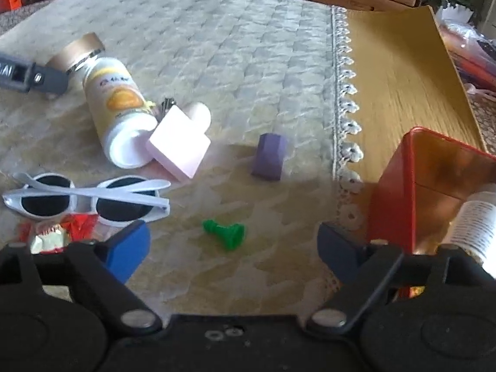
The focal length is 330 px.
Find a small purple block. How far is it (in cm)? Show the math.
Location: (267, 165)
Opposite edges: (265, 179), (274, 133)
Span in the image = √((274 - 265)² + (179 - 133)²) = 47 px
Actual span ≈ 3.7 cm
Distance = focal length × actual span / span in the image = 330 × 3.7 / 47 = 26.0 cm
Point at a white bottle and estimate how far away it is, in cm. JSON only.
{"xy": [125, 122], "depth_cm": 21.0}
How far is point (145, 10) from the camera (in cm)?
46.5
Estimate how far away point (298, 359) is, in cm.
4.7
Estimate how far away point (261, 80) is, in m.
0.338
